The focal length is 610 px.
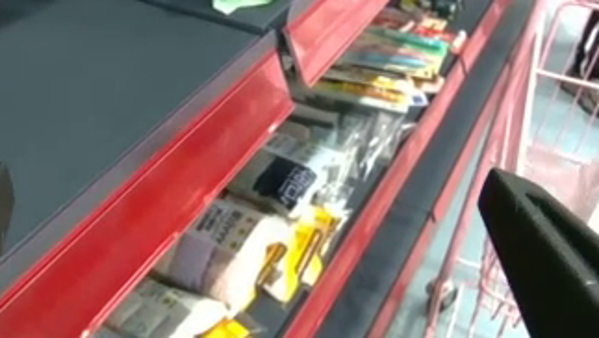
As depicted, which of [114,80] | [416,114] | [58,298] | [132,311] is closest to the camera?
[58,298]

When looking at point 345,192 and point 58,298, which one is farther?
point 345,192

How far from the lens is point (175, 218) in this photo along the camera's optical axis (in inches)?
11.23

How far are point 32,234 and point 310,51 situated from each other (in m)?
0.227

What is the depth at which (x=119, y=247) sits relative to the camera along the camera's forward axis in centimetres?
25.1

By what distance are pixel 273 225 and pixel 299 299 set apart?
99mm

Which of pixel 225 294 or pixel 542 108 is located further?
pixel 542 108

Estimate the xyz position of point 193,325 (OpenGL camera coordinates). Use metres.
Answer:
(-0.120, -0.176, -0.663)

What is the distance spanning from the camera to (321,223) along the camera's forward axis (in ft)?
2.634

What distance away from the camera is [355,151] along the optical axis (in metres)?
0.947

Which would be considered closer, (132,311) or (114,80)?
(114,80)

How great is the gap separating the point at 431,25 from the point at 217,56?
1043 mm

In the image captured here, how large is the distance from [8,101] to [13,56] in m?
0.047

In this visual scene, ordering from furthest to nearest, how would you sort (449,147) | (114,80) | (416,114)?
(449,147), (416,114), (114,80)

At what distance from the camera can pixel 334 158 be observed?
2.760ft

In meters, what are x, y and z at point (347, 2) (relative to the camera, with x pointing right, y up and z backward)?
(0.031, 0.115, -0.443)

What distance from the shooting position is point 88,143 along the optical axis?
0.878 feet

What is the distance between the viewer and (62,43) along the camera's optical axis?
13.48 inches

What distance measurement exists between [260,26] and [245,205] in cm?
41.9

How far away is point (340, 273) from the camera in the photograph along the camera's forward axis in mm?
826

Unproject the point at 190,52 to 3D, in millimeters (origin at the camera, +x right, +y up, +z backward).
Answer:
(-63, 65, -341)

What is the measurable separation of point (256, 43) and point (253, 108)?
1.40 inches

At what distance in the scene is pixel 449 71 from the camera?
1.184m
